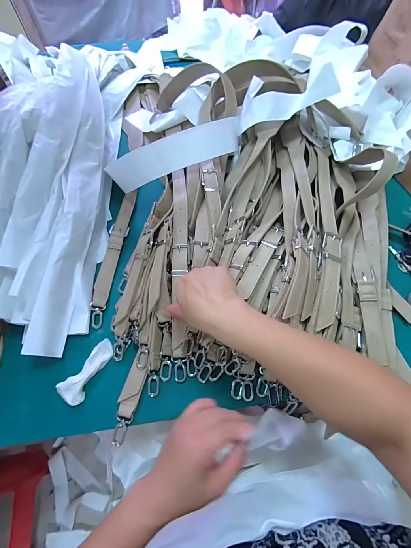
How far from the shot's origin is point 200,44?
2.897ft

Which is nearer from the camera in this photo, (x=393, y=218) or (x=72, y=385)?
(x=72, y=385)

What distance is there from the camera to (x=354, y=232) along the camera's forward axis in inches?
18.53

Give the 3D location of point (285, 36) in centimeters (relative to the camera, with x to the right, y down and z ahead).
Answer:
(24.2, -71.4, 79.2)

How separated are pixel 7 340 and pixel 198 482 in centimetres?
37.8

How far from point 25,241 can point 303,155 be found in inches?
21.22

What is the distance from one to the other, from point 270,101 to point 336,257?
13.99 inches

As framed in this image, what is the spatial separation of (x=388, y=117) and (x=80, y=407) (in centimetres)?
79.0

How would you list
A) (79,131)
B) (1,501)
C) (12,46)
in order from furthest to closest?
(1,501)
(12,46)
(79,131)

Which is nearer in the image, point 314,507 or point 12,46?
point 314,507

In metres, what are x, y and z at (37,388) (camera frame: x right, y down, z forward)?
(-0.257, 0.176, 0.404)

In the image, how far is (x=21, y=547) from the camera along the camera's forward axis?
0.798m

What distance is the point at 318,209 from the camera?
1.571 ft

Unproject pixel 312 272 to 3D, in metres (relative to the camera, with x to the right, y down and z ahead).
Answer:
(0.166, -0.002, 0.409)

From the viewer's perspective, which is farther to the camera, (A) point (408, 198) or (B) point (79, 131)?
(A) point (408, 198)

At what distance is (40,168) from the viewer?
45.5 centimetres

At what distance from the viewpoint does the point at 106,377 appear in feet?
1.355

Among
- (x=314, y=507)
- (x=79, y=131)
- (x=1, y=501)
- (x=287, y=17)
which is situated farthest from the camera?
(x=1, y=501)

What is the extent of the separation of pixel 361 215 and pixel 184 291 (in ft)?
1.294

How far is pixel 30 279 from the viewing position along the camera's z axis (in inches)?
15.95

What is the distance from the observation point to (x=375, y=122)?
0.566 metres

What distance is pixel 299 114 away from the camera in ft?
1.982

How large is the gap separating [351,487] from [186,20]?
4.292 ft
